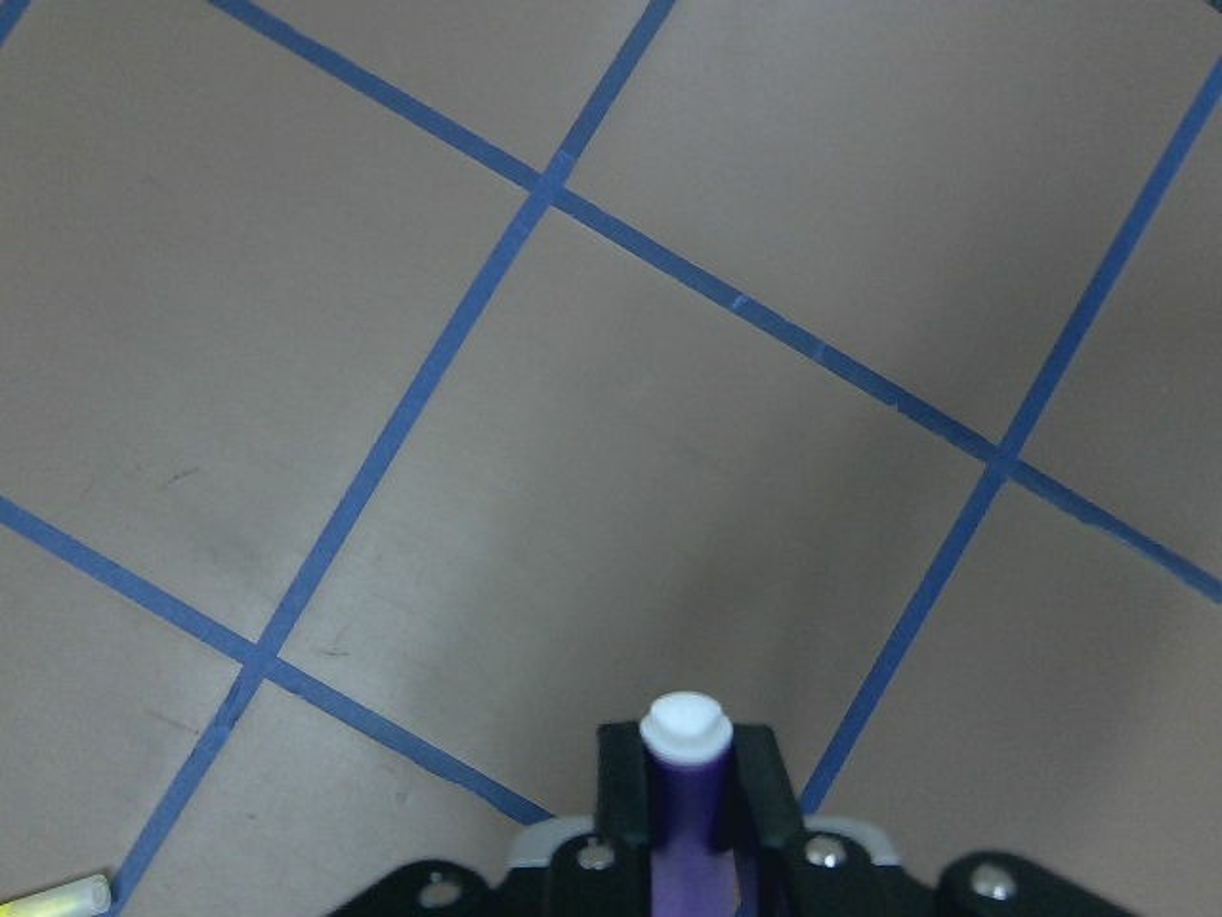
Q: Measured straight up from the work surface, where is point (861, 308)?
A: ~0.0 centimetres.
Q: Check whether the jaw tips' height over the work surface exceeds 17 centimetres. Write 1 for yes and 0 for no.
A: 1.
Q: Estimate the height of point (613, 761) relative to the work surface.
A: ~25.0 centimetres.
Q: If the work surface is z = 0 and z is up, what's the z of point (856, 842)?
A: ~27.9 centimetres.
